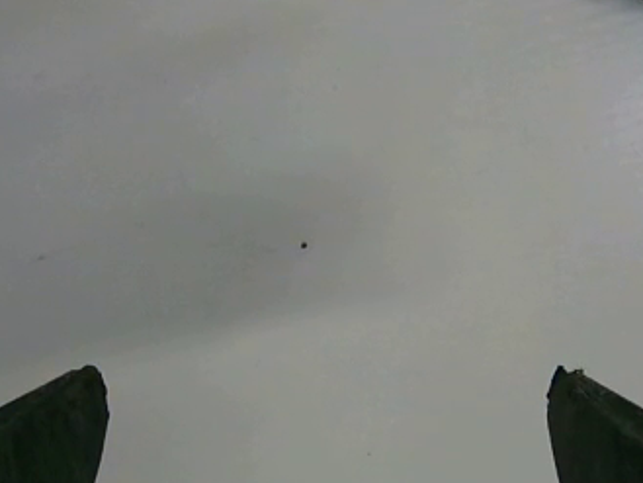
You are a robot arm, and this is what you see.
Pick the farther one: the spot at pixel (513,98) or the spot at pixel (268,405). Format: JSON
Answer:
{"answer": "spot at pixel (268,405)"}
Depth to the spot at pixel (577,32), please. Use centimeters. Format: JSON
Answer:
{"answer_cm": 21.7}
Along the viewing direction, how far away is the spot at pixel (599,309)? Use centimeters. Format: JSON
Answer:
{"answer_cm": 26.2}
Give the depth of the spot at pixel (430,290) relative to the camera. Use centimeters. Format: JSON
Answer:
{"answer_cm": 26.2}
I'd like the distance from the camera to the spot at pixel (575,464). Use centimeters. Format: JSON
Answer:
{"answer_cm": 12.6}
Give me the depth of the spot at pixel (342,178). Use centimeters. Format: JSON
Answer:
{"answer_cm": 24.3}
